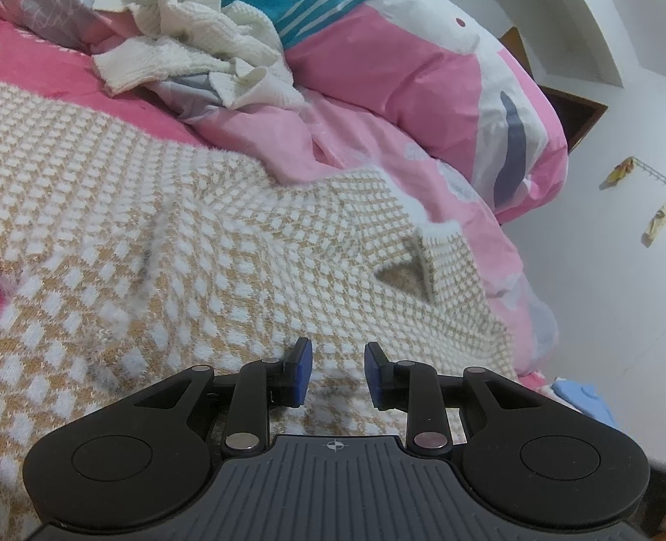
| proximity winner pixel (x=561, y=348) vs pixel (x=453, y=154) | Pixel (x=453, y=154) |
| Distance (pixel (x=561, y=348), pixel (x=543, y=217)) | 802 millimeters |
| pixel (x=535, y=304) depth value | 549 millimeters |
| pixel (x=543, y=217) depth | 1566 millimeters |
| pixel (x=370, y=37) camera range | 390 millimeters |
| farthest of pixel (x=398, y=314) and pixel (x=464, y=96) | Pixel (x=464, y=96) |
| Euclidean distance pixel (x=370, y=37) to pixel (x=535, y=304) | 571 millimeters |
